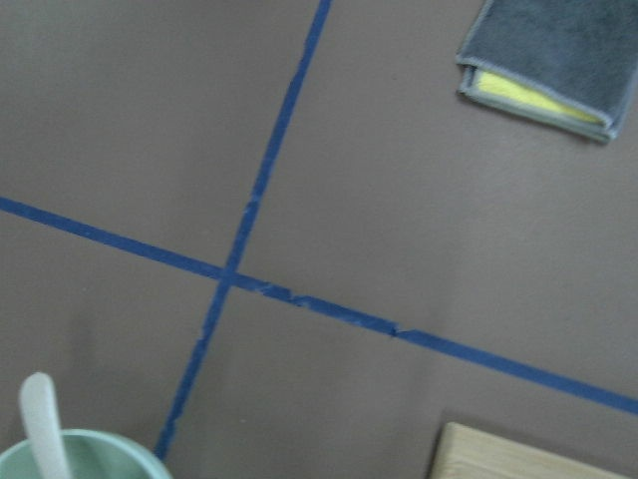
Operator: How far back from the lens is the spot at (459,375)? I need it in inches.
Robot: 12.3
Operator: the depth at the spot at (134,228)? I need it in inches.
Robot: 13.5
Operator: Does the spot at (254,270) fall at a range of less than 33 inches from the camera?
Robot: Yes.
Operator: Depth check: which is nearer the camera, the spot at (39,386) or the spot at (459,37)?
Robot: spot at (39,386)
